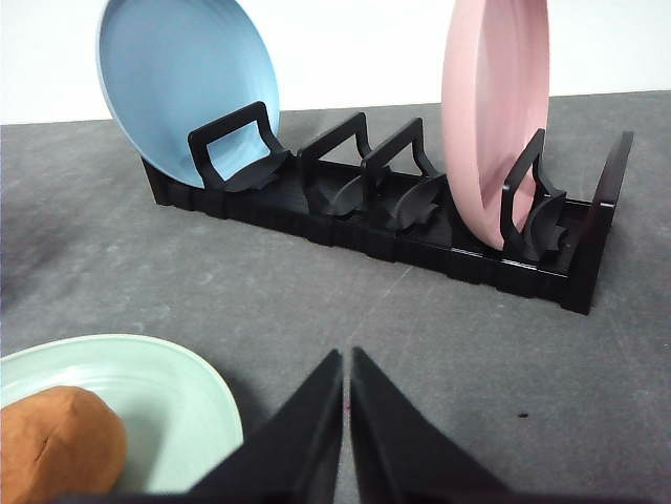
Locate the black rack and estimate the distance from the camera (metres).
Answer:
(419,226), 0.389 metres

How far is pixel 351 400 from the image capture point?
0.341ft

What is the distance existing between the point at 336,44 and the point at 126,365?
0.54 meters

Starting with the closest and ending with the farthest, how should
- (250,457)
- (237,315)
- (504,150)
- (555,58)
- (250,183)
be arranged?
(250,457), (237,315), (504,150), (250,183), (555,58)

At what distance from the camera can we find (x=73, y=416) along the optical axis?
20.0 centimetres

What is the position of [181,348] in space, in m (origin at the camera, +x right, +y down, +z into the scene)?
(-0.091, 0.054, 0.265)

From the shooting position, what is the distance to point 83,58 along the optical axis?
2.331ft

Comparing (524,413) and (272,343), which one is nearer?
(524,413)

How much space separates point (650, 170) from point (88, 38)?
0.75 meters

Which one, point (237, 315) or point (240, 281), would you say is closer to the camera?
point (237, 315)

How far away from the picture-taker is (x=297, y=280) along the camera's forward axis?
14.00 inches

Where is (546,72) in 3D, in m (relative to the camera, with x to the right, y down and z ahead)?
(0.166, -0.146, 0.392)

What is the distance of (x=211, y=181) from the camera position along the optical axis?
0.44 metres

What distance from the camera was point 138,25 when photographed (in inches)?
16.38

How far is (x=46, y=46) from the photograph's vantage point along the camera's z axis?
0.71m

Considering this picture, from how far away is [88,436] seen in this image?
0.665 feet

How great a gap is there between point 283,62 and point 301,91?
0.154 feet

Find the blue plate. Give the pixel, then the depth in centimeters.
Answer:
(185, 78), 46.0 centimeters

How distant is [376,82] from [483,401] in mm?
543

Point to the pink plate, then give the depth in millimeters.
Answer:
(494, 117), 359 millimeters
